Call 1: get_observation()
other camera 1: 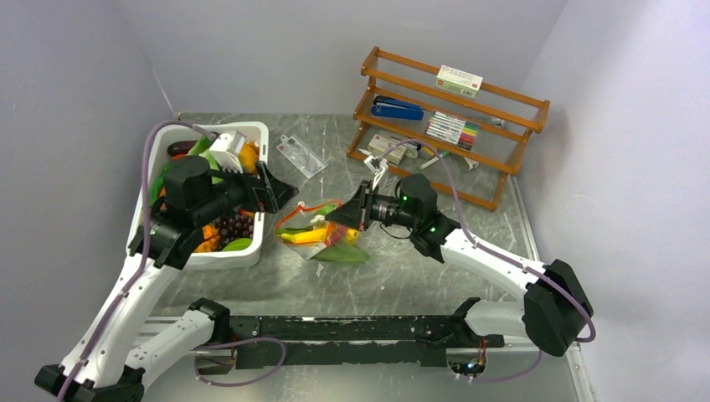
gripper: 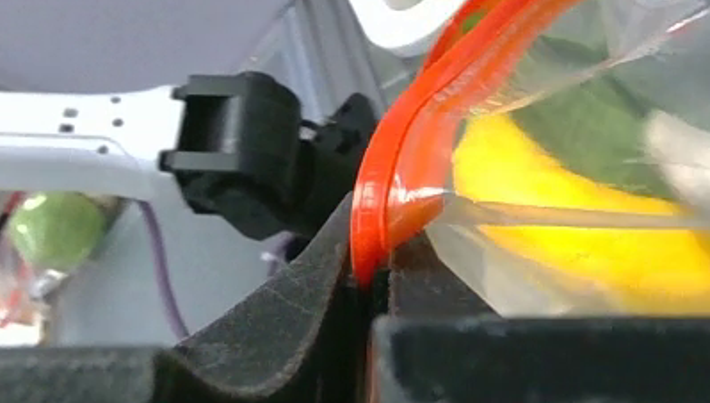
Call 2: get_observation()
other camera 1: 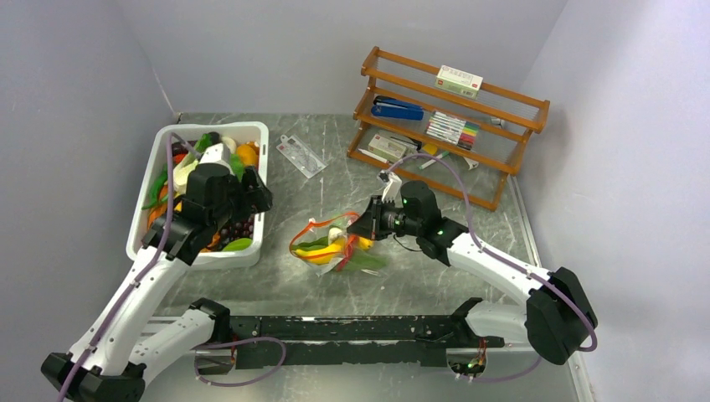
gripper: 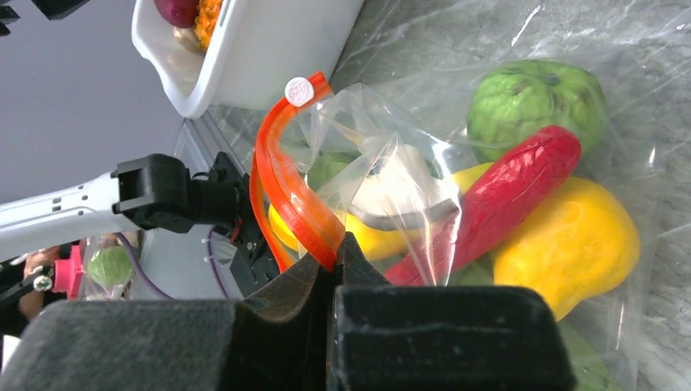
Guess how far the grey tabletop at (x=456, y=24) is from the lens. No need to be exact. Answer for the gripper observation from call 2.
30 cm

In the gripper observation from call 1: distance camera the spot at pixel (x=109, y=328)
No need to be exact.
84 cm

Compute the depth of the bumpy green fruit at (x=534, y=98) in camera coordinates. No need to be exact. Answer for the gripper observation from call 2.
18 cm

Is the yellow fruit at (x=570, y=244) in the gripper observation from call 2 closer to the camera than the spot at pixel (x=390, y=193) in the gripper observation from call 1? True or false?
false

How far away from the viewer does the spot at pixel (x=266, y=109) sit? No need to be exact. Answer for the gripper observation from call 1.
47 cm

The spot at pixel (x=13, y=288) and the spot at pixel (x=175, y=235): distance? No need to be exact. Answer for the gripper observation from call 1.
29 cm

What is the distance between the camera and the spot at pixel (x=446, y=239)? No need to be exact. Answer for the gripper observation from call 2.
18 cm

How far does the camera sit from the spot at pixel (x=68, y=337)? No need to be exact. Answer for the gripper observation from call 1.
92 cm

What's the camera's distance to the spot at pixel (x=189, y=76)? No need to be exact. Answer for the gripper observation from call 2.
39 cm

